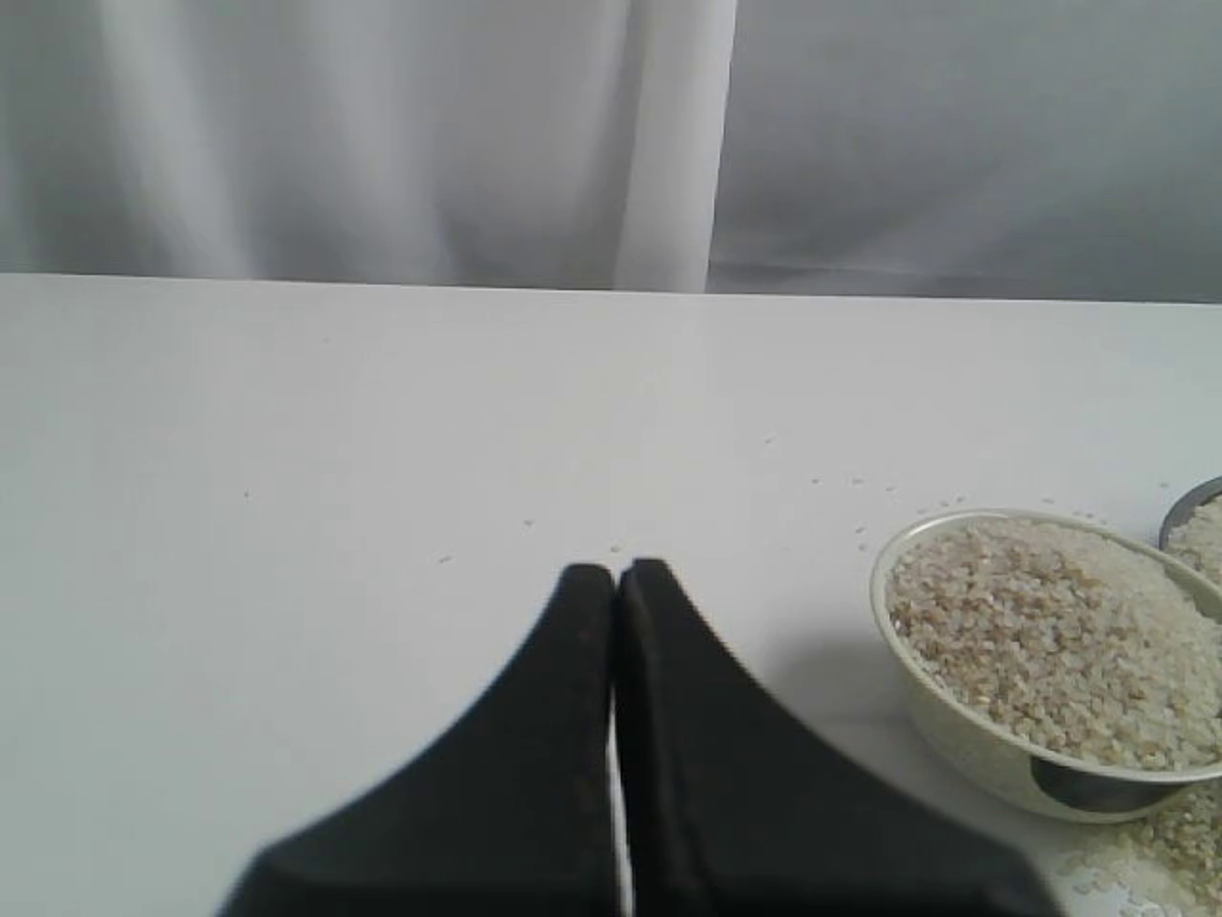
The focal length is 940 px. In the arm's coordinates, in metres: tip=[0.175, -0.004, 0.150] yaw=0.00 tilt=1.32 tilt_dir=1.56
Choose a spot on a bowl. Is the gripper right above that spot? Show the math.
Bowl: at (902, 640)
Spot straight below the gripper: below the image
Offset right in the image ≈ 0.102 m
Offset up in the image ≈ 0.132 m
Image right, in the arm's axes = (cos(yaw), sin(yaw)) = (cos(0.00), sin(0.00)) = (1.000, 0.000)
Image up, in the arm's axes = (-sin(yaw), cos(yaw)) = (0.000, 1.000)
Move = offset right × image right + offset up × image up = 0.102 × (1.000, 0.000) + 0.132 × (0.000, 1.000) = (0.102, 0.132) m
New position = tip + move = (0.175, -0.004) + (0.102, 0.132) = (0.277, 0.128) m
Length of the move = √(0.102² + 0.132²) = 0.167 m
Lined up (within 0.02 m)? 0.167 ≥ 0.02, so no
